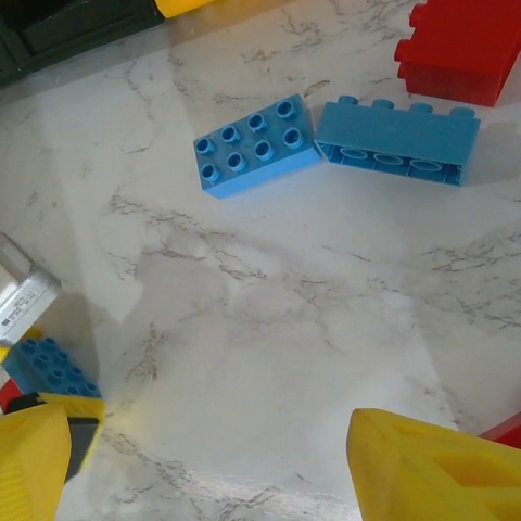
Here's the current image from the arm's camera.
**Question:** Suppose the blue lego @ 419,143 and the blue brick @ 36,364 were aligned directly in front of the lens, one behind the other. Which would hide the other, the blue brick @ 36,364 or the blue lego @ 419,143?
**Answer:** the blue lego

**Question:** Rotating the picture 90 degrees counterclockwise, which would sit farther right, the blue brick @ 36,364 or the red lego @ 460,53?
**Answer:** the blue brick

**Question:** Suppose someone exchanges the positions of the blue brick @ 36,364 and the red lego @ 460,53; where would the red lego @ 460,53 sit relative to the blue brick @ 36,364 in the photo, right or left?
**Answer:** left

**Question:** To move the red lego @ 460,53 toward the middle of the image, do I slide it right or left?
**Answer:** left

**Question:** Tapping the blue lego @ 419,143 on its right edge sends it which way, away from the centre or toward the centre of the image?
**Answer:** toward the centre

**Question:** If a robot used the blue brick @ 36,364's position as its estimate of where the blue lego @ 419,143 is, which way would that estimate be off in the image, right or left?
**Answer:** left

